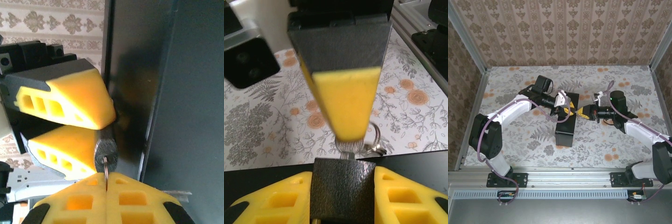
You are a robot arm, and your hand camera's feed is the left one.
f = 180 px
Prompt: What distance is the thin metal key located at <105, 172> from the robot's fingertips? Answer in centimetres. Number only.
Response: 0.8

